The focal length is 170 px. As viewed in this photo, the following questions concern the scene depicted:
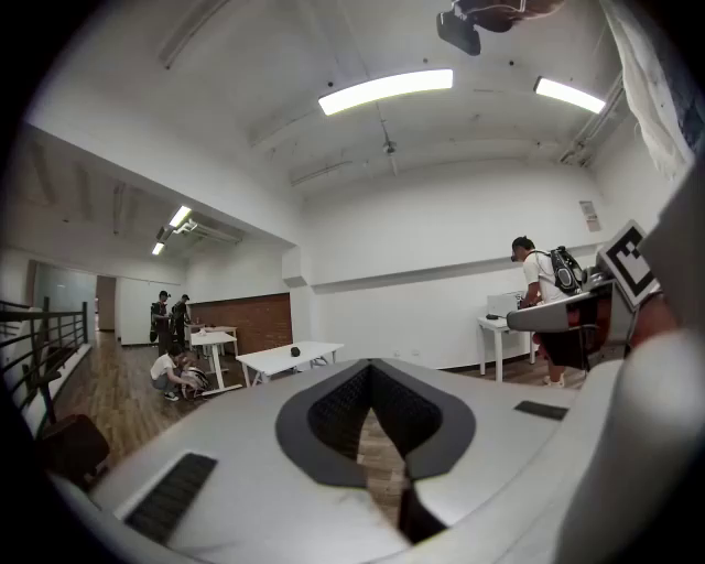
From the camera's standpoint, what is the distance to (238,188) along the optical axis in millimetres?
1454

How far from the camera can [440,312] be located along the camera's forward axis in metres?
2.04

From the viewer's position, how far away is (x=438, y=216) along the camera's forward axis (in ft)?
6.64

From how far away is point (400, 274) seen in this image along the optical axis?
7.393 feet

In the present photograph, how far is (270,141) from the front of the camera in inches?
64.19

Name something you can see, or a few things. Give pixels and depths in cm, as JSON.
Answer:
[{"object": "case", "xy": [294, 350], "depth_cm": 121.6}]

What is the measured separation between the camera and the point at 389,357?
2.17 meters

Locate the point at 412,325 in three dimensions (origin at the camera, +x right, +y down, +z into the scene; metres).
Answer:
(0.705, 0.619, 2.130)

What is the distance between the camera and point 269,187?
6.250ft

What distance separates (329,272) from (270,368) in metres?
1.65

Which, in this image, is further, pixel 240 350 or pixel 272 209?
pixel 240 350

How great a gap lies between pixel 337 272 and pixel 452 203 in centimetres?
188.1

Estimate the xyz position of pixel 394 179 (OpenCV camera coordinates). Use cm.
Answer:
(52.8, -152.3, 226.6)

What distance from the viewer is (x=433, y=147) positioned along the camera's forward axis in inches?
70.11

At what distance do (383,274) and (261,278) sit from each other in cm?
234.0

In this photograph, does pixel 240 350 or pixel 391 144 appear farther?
pixel 240 350

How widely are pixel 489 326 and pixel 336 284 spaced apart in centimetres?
205.2

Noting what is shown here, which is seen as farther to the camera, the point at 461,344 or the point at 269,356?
the point at 461,344
